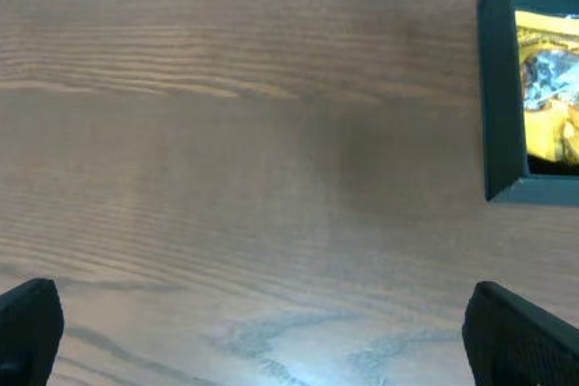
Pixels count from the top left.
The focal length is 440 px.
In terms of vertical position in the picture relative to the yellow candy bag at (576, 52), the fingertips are further down.
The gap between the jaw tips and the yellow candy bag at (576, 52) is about 0.343 m.
